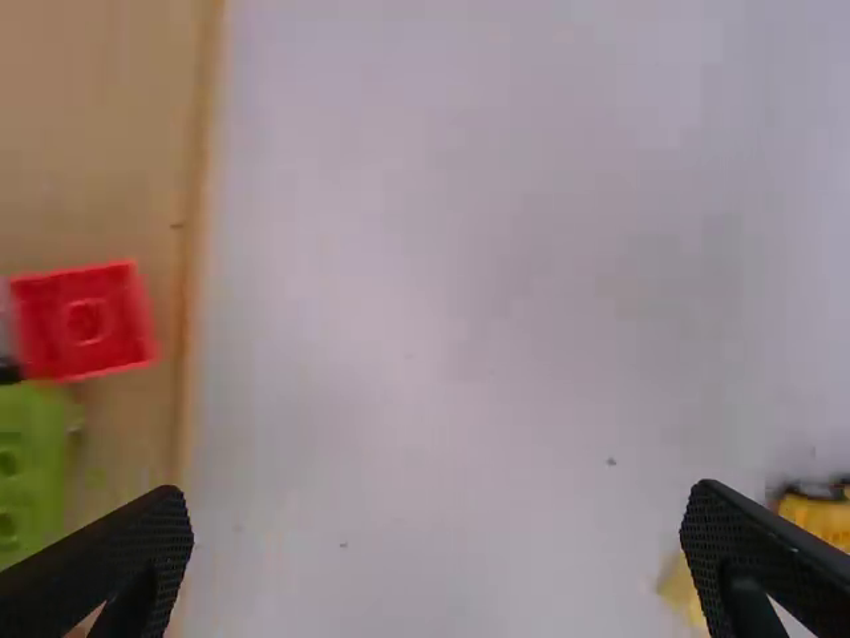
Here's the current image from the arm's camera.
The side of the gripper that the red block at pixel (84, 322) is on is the left.
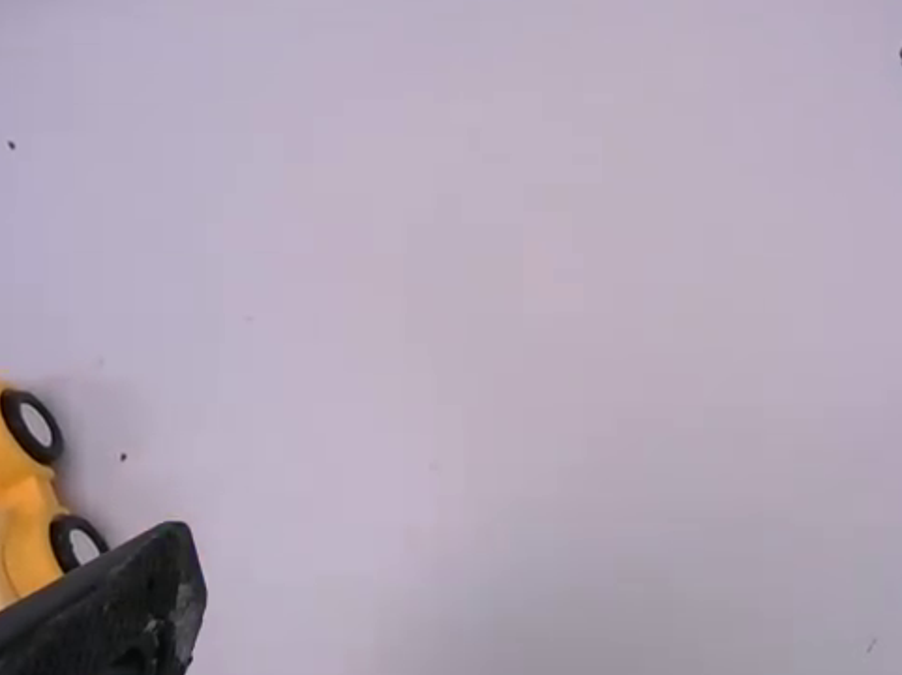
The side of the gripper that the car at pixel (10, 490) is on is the left.
